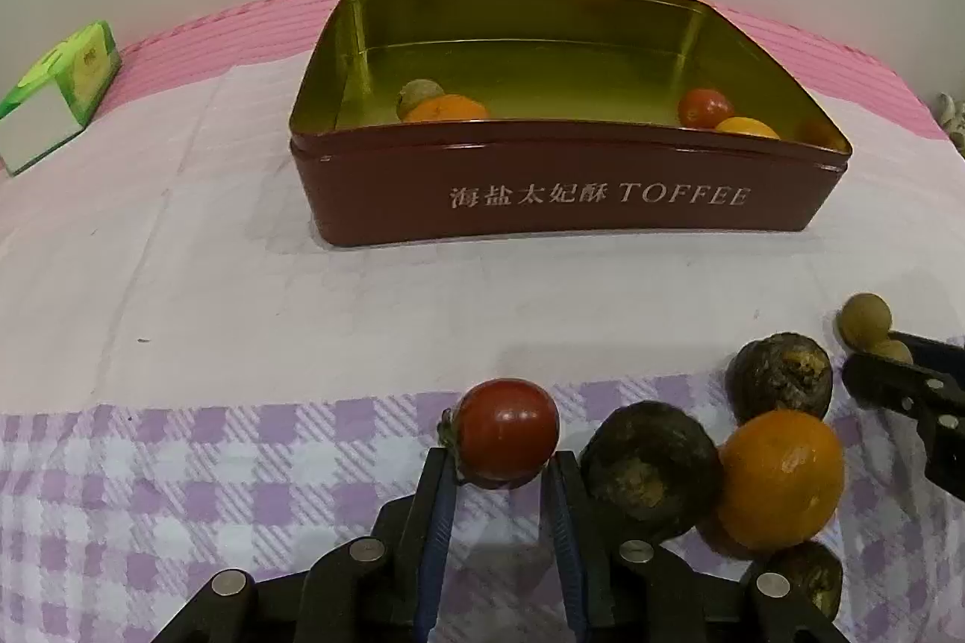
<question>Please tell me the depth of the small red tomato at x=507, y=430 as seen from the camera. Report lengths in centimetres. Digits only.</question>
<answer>11.1</answer>
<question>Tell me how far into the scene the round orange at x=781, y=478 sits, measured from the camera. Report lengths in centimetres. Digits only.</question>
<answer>9.7</answer>
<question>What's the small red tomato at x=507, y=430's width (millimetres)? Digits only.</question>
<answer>29</answer>
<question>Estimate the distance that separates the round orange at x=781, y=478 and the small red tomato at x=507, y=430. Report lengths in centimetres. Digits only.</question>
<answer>7.2</answer>
